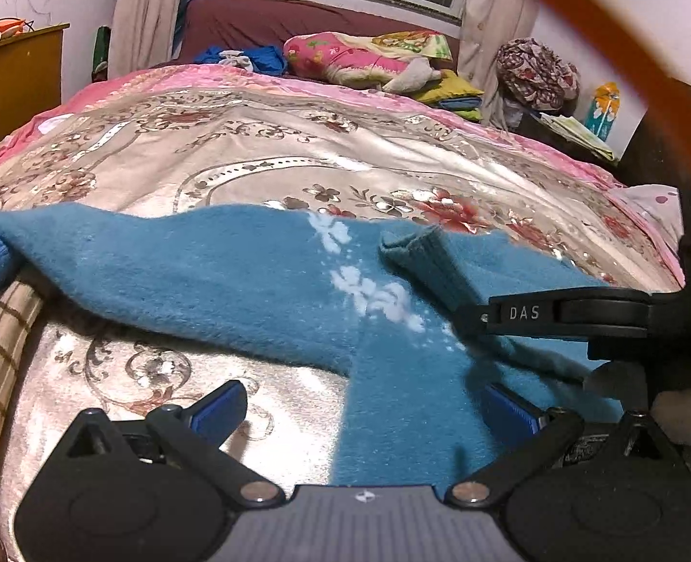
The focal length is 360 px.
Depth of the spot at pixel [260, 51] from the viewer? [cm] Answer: 154.4 cm
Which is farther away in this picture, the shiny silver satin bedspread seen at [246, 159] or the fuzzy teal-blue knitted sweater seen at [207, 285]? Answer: the shiny silver satin bedspread
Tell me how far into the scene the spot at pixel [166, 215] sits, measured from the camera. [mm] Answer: 283 mm
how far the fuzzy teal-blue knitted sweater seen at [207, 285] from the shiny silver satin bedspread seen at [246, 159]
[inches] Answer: 9.9 in
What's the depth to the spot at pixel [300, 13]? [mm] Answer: 1569 mm
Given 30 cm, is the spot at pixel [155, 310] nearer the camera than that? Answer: yep
